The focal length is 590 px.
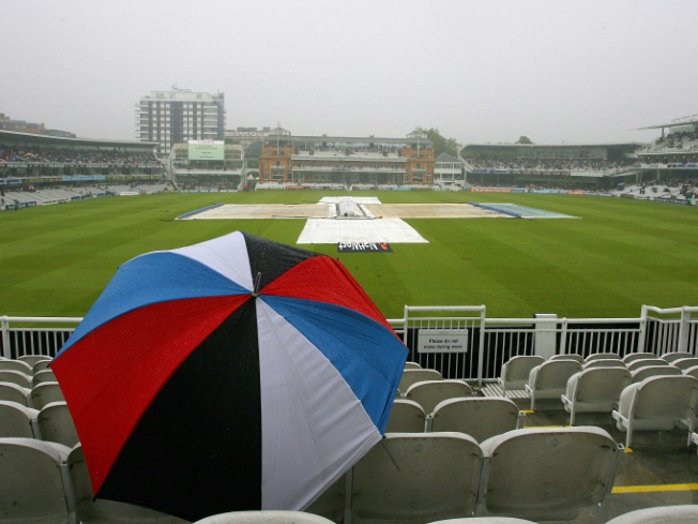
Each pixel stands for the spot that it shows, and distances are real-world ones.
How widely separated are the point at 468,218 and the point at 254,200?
26749 mm

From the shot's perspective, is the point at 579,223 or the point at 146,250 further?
the point at 579,223

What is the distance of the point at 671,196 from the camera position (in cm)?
6159

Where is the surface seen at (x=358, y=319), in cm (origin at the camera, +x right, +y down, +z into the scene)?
(5, 31, 310)

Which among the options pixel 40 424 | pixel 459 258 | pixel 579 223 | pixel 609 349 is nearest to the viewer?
pixel 40 424

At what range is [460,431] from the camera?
3930 millimetres

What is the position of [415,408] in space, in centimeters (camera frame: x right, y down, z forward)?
(43, 95, 379)

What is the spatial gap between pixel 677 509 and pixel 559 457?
108 cm

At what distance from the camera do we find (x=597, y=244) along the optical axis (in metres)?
27.2

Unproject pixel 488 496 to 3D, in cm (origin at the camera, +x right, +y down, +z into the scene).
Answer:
(76, 128, 320)

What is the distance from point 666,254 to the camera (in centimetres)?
2437

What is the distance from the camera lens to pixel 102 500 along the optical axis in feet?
10.3

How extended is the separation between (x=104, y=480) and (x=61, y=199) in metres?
64.3

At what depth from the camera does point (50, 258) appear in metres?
23.2

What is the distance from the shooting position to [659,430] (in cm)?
506

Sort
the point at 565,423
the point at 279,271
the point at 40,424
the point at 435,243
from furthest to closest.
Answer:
the point at 435,243, the point at 565,423, the point at 40,424, the point at 279,271

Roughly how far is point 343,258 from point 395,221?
1519cm

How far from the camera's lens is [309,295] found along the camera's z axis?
121 inches

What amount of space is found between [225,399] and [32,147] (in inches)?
3359

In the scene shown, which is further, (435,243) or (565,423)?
(435,243)

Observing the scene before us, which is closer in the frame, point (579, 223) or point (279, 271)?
point (279, 271)

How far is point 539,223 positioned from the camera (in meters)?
36.7

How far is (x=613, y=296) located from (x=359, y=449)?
52.6ft
